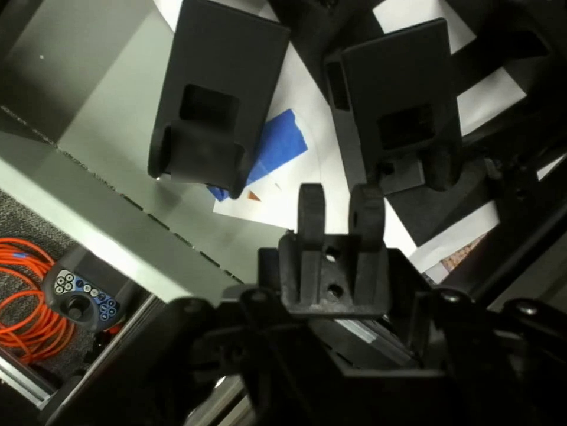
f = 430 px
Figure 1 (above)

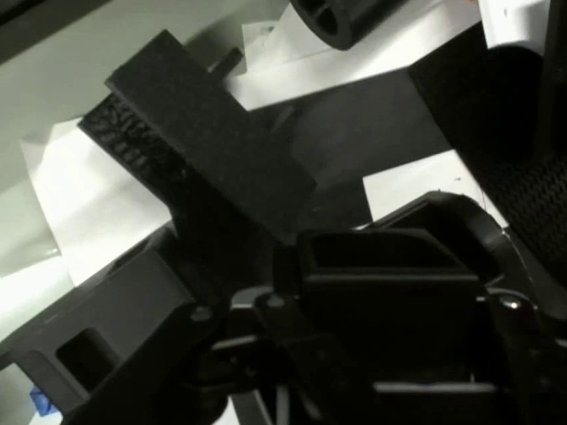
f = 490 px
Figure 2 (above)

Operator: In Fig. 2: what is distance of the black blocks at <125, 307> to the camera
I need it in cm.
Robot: approximately 16.1 centimetres
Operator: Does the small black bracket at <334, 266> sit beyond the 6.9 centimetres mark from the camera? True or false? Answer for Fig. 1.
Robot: true
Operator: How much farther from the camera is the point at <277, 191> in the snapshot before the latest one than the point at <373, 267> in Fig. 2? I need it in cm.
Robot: 10.4 centimetres
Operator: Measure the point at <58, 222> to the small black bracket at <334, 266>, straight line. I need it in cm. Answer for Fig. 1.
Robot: approximately 11.6 centimetres
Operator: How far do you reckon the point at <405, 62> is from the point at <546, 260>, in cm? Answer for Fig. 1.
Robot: approximately 10.2 centimetres
